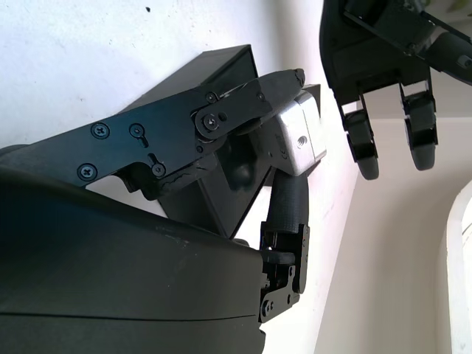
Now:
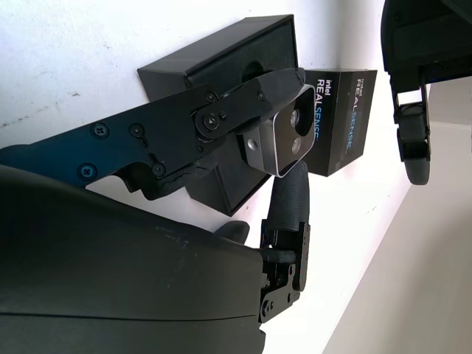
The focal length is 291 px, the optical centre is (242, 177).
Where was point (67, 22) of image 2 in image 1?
[36, 79]
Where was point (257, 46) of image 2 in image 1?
[227, 79]
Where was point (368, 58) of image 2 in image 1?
[306, 74]
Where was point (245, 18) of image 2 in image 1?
[204, 52]
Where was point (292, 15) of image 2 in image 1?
[249, 45]
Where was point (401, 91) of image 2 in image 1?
[345, 103]
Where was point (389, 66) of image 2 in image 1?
[332, 83]
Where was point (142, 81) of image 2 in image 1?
hidden
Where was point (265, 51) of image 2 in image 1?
[234, 83]
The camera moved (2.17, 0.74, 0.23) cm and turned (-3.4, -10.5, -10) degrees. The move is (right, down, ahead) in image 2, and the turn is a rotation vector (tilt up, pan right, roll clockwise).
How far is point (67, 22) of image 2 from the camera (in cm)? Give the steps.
In image 1: (36, 79)
Lens distortion: small
Without the rotation = (36, 79) rotated by (3.4, 10.5, 10) degrees = (123, 42)
Disparity in x = 123 - 67 = 56 px
Pixels from centre = 123 - 242 = -119 px
Depth = (focal length · move right - pixels from centre · move ahead) / disparity = (291 · 2.17 - (-119) · 0.23) / 56 = (631.47 - (-27.37)) / 56 = 658.84 / 56 = 11.8 cm
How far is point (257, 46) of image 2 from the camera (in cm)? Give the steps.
In image 1: (227, 79)
Lens distortion: small
Without the rotation = (227, 79) rotated by (3.4, 10.5, 10) degrees = (300, 62)
Disparity in x = 300 - 257 = 43 px
Pixels from centre = 300 - 242 = 58 px
Depth = (focal length · move right - pixels from centre · move ahead) / disparity = (291 · 2.17 - 58 · 0.23) / 43 = (631.47 - 13.34) / 43 = 618.13 / 43 = 14.4 cm
